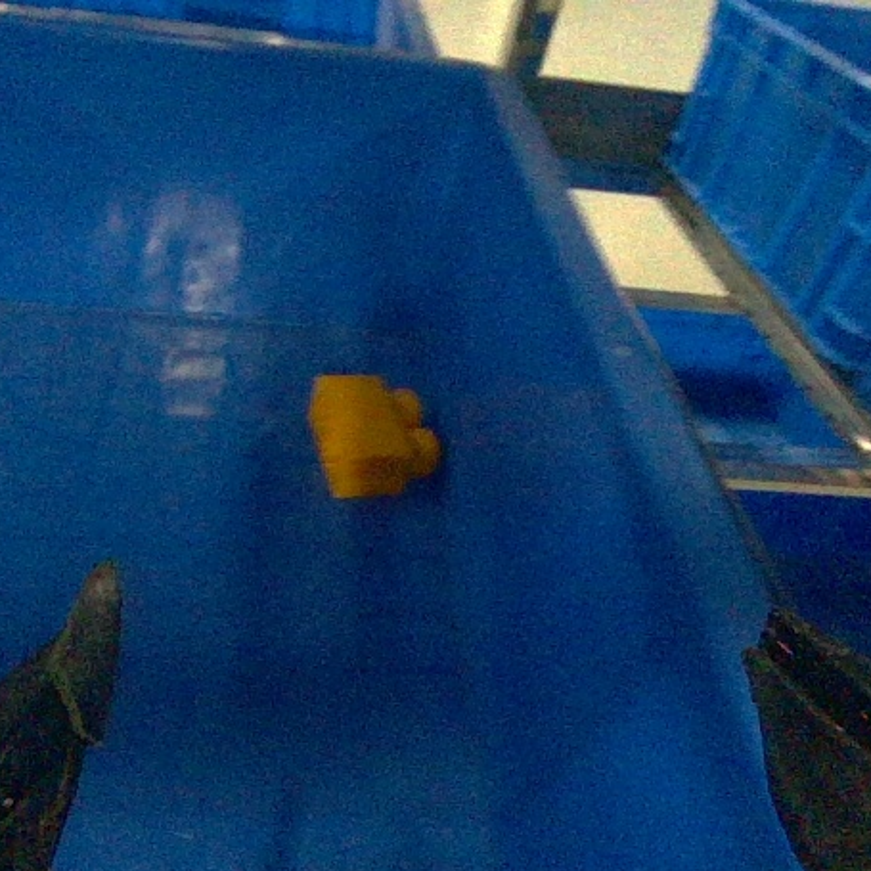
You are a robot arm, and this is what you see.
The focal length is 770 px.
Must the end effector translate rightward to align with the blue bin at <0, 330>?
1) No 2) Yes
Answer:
1
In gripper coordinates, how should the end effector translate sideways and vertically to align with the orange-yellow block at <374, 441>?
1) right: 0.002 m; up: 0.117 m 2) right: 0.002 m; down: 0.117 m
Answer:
2
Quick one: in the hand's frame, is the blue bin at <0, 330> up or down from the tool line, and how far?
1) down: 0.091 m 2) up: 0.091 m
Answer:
1
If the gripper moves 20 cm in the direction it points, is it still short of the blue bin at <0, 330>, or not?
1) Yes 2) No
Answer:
1
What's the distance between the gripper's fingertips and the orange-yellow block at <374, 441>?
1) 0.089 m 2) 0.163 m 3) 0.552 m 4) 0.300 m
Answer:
4
